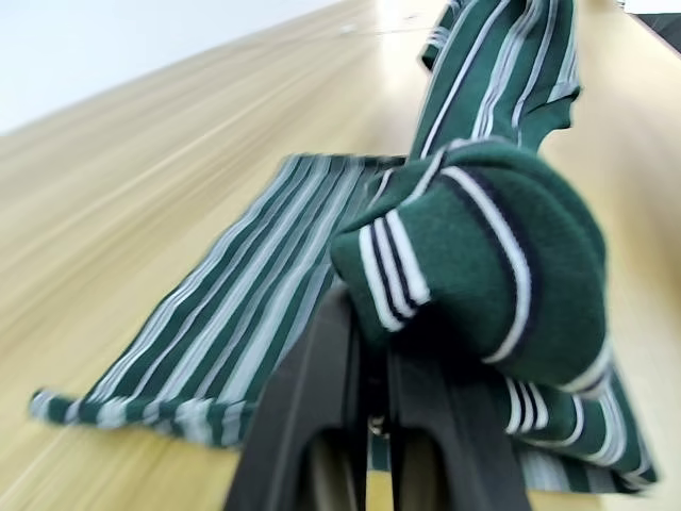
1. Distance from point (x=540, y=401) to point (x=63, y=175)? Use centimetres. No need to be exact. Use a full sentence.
Point (x=63, y=175) and point (x=540, y=401) are 51 centimeters apart.
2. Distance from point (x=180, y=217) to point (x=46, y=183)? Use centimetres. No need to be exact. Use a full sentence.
Point (x=46, y=183) and point (x=180, y=217) are 23 centimeters apart.
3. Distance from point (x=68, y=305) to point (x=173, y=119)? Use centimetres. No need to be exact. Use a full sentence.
Point (x=173, y=119) and point (x=68, y=305) are 36 centimeters apart.
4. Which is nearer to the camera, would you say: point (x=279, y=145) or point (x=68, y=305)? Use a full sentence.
Of point (x=279, y=145) and point (x=68, y=305), the camera is closer to point (x=68, y=305).
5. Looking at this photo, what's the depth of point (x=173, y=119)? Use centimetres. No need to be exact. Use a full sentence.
From the lens, point (x=173, y=119) is about 47 centimeters away.
